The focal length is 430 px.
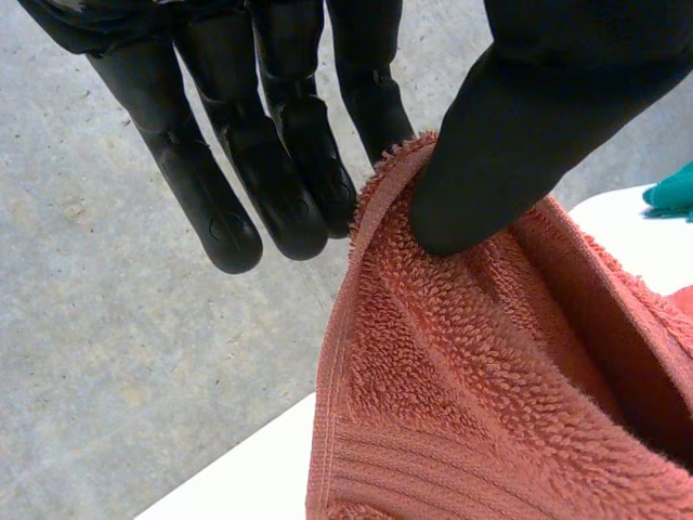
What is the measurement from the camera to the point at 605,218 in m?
0.761

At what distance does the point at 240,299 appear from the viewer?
0.650 m

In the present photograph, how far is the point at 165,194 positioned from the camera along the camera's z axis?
0.612 m

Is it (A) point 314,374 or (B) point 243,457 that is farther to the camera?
(A) point 314,374

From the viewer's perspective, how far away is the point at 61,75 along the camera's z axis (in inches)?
22.21

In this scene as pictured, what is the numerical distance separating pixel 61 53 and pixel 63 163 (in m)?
0.147

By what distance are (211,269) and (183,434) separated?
24.4 cm

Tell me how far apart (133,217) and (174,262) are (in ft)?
0.275

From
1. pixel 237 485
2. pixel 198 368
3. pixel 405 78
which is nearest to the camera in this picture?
pixel 237 485

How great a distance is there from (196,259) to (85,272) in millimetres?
145

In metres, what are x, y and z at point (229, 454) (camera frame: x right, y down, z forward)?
(-0.176, 0.283, 0.627)

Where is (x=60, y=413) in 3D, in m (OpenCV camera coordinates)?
(-0.380, 0.198, 0.557)

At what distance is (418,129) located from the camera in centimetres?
77.8

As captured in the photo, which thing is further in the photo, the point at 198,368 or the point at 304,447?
the point at 198,368

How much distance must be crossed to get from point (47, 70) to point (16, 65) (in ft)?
0.106

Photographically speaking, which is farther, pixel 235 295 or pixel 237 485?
pixel 235 295

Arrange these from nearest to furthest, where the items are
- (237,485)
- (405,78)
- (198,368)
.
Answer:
1. (237,485)
2. (198,368)
3. (405,78)

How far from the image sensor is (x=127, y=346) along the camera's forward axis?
0.589 meters

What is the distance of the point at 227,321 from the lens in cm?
64.2

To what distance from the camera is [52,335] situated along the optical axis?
55.5 cm

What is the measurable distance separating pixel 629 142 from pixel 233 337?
99.4cm

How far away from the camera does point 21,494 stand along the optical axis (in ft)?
1.771

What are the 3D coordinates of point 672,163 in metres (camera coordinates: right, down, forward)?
(0.817, -0.253, 1.057)
